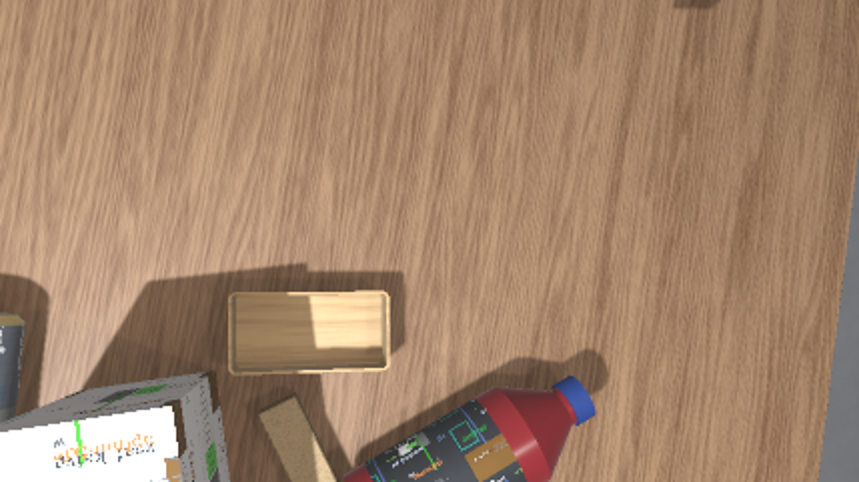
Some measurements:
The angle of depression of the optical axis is 79 degrees.
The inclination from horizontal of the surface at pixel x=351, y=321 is 0 degrees.
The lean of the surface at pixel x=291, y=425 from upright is 90 degrees.
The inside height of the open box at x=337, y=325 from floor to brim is 2.9 centimeters.
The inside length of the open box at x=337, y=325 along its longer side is 9.2 centimeters.
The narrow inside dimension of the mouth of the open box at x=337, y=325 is 4.6 centimeters.
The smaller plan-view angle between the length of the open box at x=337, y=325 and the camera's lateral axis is 0 degrees.
